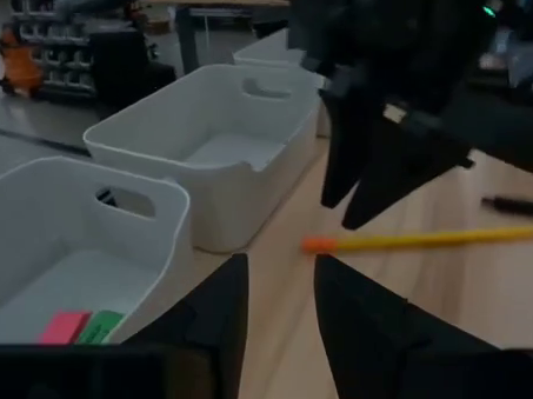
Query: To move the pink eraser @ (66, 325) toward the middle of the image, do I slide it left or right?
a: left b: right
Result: b: right
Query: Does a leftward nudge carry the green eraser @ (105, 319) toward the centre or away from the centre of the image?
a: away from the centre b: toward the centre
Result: a: away from the centre
